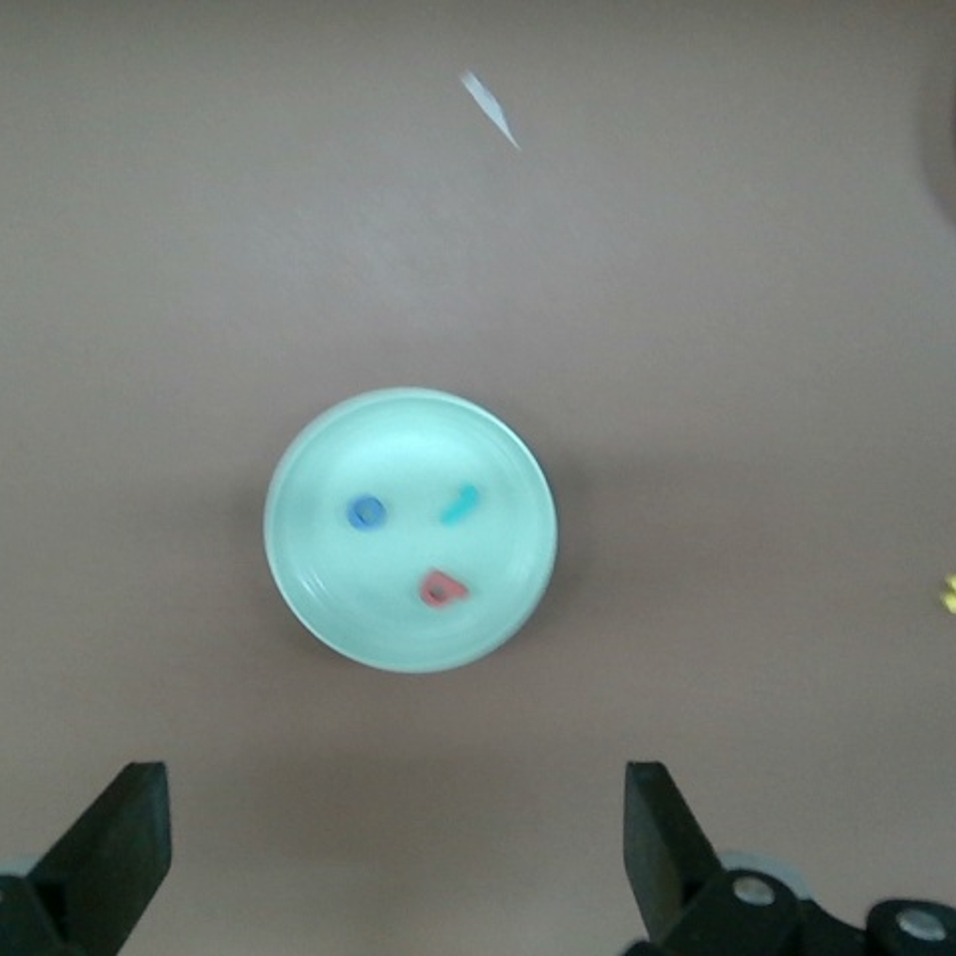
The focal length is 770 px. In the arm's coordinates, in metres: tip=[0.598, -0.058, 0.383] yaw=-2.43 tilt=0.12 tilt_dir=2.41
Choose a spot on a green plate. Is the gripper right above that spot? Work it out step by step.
Green plate: at (413, 600)
Where the gripper would land: (424, 461)
Offset right in the picture ≈ -0.011 m
Offset up in the picture ≈ -0.100 m
Picture right, in the arm's axes = (cos(yaw), sin(yaw)) = (cos(-2.43), sin(-2.43)) = (-0.757, -0.653)
Picture up, in the arm's axes = (-sin(yaw), cos(yaw)) = (0.653, -0.757)
Move = offset right × picture right + offset up × picture up = -0.011 × (-0.757, -0.653) + (-0.100) × (0.653, -0.757) = (-0.057, 0.083) m
Target = tip + move = (0.598, -0.058) + (-0.057, 0.083) = (0.541, 0.025) m
Distance to move = √((-0.057)² + 0.083²) = 0.101 m
Lined up (within 0.02 m)? 0.101 ≥ 0.02, so no
